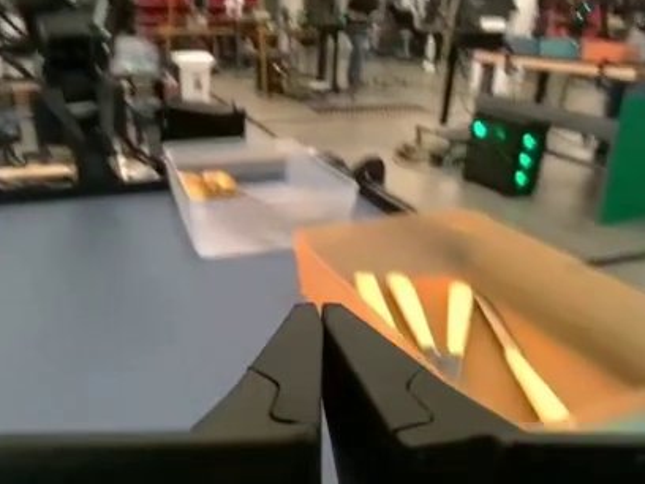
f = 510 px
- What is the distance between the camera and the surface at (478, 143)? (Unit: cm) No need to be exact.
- 366 cm.
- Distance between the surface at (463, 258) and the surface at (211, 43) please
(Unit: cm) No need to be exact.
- 486 cm.
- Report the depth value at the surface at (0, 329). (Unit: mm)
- 385 mm.
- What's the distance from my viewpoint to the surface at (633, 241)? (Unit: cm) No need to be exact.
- 291 cm.
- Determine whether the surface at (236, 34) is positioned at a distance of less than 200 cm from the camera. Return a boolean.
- False
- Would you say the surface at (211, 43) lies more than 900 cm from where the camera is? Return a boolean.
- False
